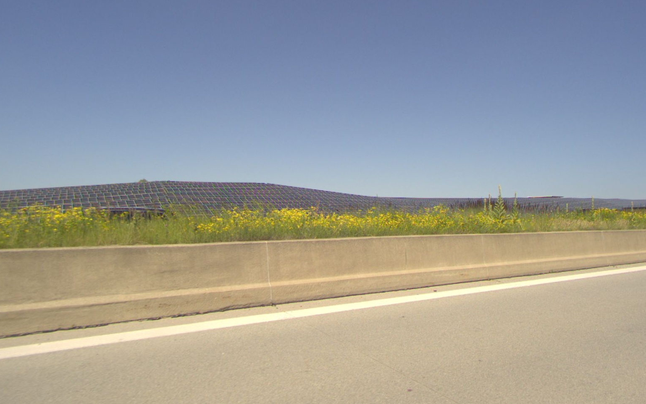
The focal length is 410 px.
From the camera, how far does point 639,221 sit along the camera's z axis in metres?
14.9

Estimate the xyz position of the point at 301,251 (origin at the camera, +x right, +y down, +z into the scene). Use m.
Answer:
(-0.34, 0.76, 6.56)

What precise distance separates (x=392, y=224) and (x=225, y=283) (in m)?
3.83

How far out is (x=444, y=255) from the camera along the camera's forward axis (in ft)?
27.1

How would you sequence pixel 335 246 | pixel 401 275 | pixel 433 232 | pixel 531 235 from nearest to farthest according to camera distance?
pixel 335 246 → pixel 401 275 → pixel 433 232 → pixel 531 235

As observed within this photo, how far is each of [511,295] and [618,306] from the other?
1.46 metres

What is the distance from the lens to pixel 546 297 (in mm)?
6976

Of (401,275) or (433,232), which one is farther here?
(433,232)

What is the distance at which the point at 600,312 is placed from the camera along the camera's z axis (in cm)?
610

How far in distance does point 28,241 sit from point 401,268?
19.1 feet

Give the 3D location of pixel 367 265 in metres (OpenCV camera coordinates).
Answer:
(0.77, 1.05, 7.19)

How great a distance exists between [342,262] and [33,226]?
4655 millimetres

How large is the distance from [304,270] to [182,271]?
1912 millimetres

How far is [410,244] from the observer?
7.79m

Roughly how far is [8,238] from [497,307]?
6603 millimetres

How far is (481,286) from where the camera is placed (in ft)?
25.3

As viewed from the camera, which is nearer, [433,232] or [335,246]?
[335,246]

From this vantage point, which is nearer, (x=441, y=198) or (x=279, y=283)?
(x=279, y=283)

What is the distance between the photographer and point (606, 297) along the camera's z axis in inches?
281

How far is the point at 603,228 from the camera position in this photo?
38.7ft

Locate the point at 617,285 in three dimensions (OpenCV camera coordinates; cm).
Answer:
(567, 155, 822)

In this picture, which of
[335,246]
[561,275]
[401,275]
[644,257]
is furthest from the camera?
[644,257]

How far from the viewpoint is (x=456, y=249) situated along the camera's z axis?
8.49 metres
